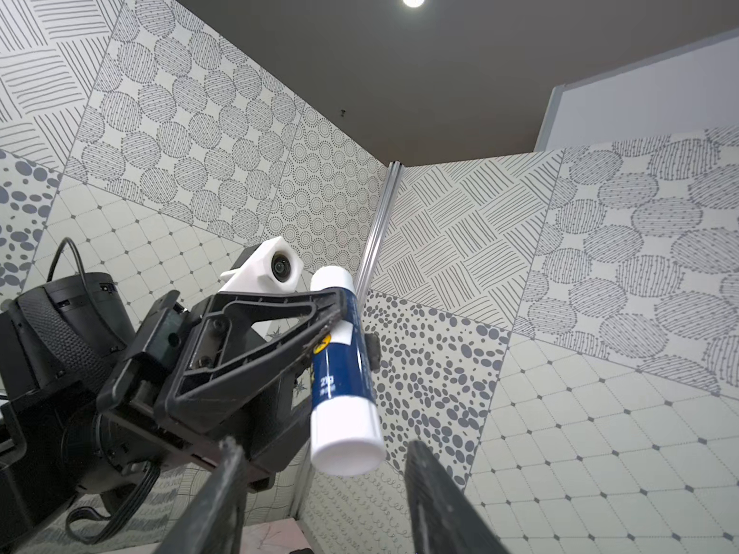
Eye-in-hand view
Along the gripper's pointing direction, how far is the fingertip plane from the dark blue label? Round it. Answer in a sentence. In the pointing direction, the distance still to close between the jaws and the dark blue label is 3 cm.
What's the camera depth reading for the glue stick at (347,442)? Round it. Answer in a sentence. The distance from the camera to the glue stick is 10 cm.
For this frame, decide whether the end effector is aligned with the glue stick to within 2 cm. yes
